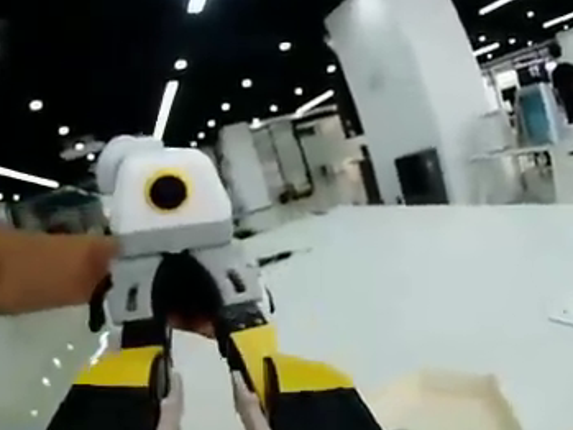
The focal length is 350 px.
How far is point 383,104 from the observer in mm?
3222

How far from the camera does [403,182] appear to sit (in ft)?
9.666

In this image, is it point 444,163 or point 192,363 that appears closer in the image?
point 192,363

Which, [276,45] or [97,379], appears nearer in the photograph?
[97,379]

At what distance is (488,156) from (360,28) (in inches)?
68.78

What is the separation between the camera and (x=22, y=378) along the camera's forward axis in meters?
2.361

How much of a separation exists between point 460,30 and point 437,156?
59.53 inches

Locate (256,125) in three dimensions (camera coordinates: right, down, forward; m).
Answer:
(-0.466, -1.485, 5.651)

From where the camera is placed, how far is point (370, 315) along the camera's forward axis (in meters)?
0.706

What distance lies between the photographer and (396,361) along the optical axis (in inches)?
20.48

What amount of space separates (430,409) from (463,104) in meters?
3.185

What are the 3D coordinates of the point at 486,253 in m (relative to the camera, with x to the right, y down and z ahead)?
(0.528, 0.101, 0.797)

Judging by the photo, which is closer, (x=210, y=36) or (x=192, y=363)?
(x=192, y=363)

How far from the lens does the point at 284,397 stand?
3.24 inches

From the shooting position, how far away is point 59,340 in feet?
10.751

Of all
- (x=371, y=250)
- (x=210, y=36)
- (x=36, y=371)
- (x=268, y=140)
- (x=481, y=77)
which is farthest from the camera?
(x=268, y=140)

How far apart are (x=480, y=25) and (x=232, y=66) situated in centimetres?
423.2

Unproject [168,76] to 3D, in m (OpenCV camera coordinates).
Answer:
(-1.488, -1.824, 4.099)

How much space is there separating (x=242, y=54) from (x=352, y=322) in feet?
13.863

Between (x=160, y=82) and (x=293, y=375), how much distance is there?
186.93 inches

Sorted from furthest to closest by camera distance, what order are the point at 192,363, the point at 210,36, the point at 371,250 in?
1. the point at 210,36
2. the point at 371,250
3. the point at 192,363

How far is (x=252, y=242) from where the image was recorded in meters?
1.803

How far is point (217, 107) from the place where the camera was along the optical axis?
210.90 inches
